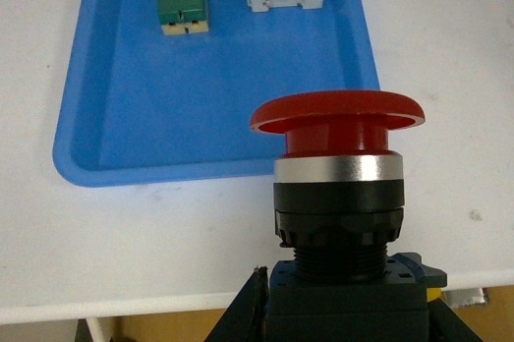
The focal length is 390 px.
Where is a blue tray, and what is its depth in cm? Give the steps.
Position in the image: (156, 109)
Endpoints: (69, 68), (374, 68)
Size in pixels = 374 - 69 = 305 px
Real size ≈ 26.1 cm
Depth = focal length * real size / size in pixels = 390 * 26.1 / 305 = 33.4 cm
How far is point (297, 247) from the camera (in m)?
0.083
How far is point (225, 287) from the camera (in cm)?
29.1
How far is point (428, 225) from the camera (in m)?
0.311
